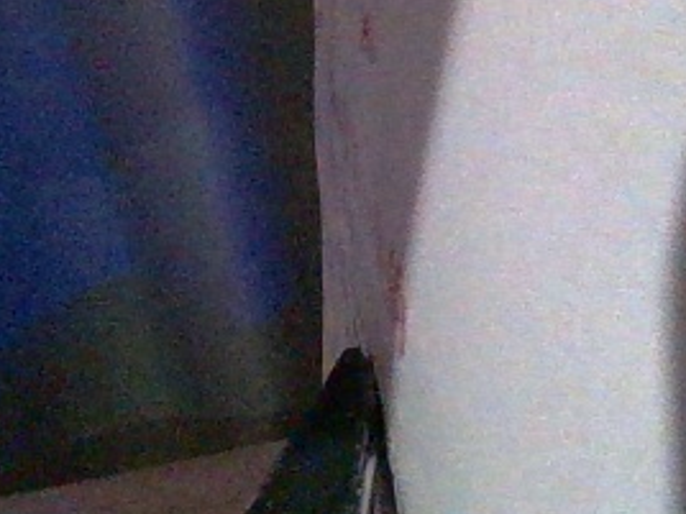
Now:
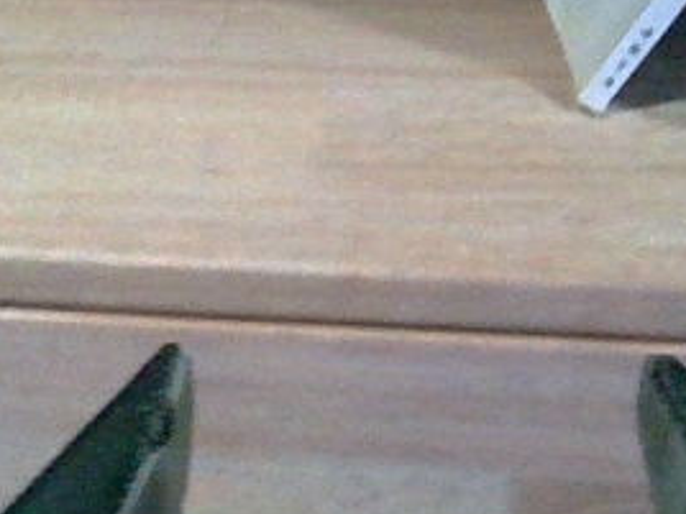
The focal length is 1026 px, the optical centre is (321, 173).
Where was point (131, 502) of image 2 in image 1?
on the gripper
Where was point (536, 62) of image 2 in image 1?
out of view
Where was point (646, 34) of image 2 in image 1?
out of view
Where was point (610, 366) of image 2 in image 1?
out of view
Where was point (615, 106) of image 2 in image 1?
out of view
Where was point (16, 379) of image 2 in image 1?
out of view
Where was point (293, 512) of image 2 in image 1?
out of view
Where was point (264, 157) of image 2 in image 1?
out of view
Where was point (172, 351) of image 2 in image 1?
on the gripper
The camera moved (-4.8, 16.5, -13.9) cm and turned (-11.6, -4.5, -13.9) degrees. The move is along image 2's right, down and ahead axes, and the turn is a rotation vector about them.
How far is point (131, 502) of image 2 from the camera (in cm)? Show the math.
In image 1: it moves with the camera, so can't triangulate
Estimated depth ≈ 7.6 cm
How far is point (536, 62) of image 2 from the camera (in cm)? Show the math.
In image 1: out of view, so can't triangulate
Estimated depth ≈ 34.7 cm
